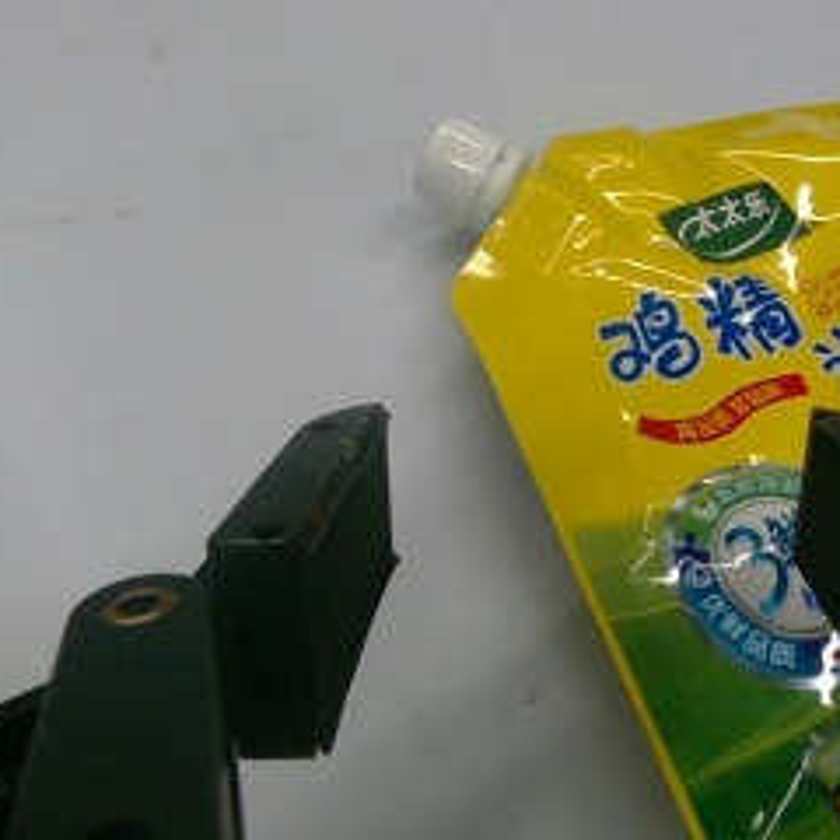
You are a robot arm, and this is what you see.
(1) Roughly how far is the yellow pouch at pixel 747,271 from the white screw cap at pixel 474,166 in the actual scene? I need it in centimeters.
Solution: 6.7
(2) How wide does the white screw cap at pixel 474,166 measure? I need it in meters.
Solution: 0.020
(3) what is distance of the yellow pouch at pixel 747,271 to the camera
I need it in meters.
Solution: 0.176
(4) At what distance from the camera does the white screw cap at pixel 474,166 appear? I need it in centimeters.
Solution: 16.8
